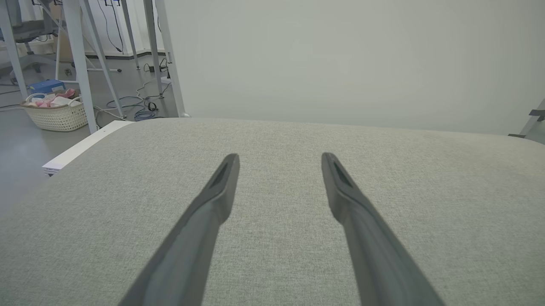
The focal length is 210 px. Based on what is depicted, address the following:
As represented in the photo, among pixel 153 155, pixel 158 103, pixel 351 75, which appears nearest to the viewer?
pixel 153 155

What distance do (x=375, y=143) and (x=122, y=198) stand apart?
42.2cm

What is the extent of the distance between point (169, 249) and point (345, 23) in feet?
2.118

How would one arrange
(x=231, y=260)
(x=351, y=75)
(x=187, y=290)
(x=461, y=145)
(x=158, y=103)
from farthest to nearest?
(x=158, y=103) > (x=351, y=75) > (x=461, y=145) > (x=231, y=260) > (x=187, y=290)

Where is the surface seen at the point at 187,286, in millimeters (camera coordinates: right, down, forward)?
(-24, 39, 56)

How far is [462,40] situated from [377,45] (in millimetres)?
221

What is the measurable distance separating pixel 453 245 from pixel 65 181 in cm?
51.9

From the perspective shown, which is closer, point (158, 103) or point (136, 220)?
point (136, 220)

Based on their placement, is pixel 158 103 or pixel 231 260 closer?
pixel 231 260

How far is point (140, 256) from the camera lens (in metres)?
0.203

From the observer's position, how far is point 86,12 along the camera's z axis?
98.8 centimetres

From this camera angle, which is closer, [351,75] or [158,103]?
[351,75]

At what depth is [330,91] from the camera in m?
0.657

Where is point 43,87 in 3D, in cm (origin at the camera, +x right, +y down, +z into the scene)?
(-134.2, -33.9, 114.2)

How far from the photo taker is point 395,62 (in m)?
0.586

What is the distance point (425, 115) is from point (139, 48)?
10.376 feet

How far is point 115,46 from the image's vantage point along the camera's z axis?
2.425m

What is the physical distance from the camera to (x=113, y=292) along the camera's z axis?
0.176 meters

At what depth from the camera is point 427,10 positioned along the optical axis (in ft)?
1.665

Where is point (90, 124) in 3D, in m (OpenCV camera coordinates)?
(-0.903, -0.101, 0.997)

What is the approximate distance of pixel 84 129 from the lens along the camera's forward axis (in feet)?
3.611

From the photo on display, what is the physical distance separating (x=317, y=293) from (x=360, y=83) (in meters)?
0.596

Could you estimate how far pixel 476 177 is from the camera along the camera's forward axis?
32.2 centimetres
